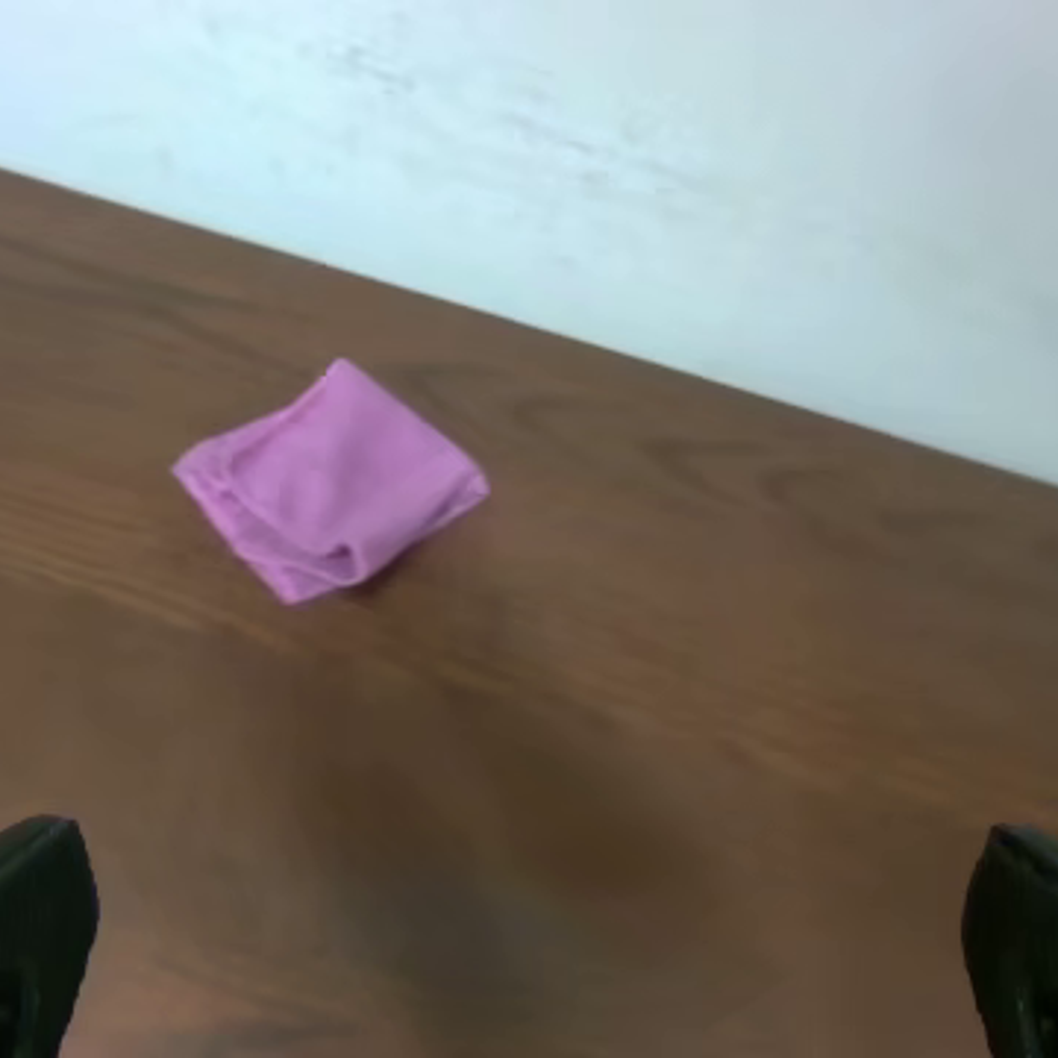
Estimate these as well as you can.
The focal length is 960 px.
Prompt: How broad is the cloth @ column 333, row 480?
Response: approx. 14.6 cm

